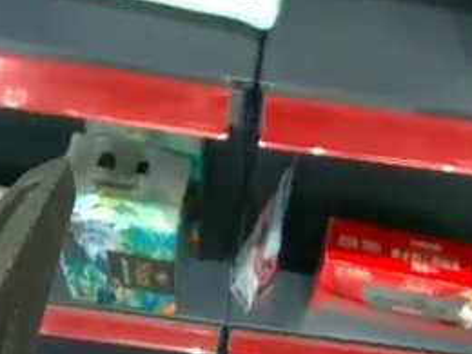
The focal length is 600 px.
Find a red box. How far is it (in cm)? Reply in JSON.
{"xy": [449, 282], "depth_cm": 69.5}
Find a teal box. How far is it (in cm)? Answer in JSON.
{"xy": [122, 249], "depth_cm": 62.6}
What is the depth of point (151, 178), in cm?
62.3
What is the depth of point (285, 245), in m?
0.85
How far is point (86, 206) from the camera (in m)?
0.60
